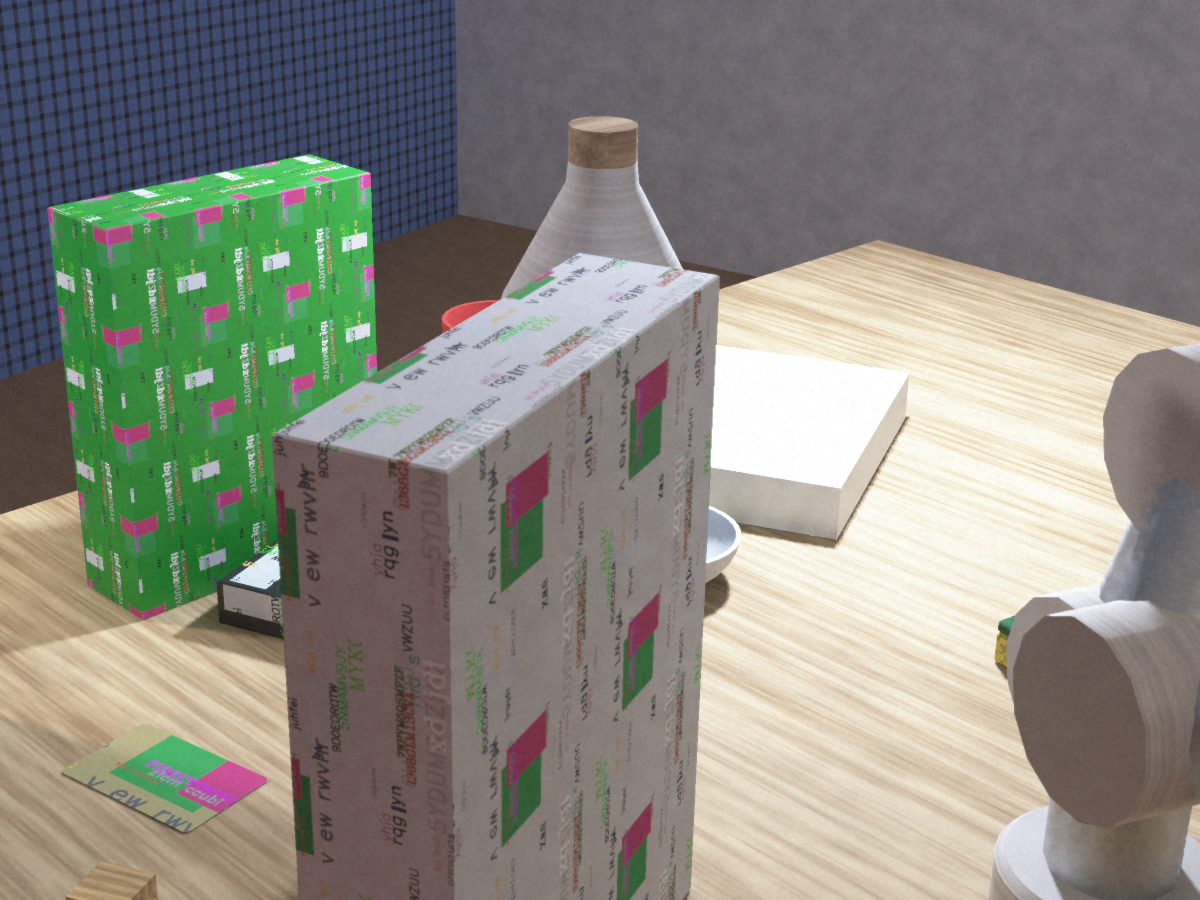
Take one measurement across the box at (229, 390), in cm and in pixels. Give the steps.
Physical size: about 22.1 cm
Opposite edges: (207, 175), (248, 559)
Size in the image = sqrt((248 - 207)^2 + (559 - 175)^2) = 386 px
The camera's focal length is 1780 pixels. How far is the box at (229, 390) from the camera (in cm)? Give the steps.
Depth = focal length * physical size / size in the image = 1780 * 22.1 / 386 = 101.9 cm
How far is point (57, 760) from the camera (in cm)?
86.6
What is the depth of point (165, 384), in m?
0.959
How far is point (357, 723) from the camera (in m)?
0.550
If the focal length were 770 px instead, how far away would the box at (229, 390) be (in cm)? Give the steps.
Depth = focal length * physical size / size in the image = 770 * 22.1 / 386 = 44.1 cm
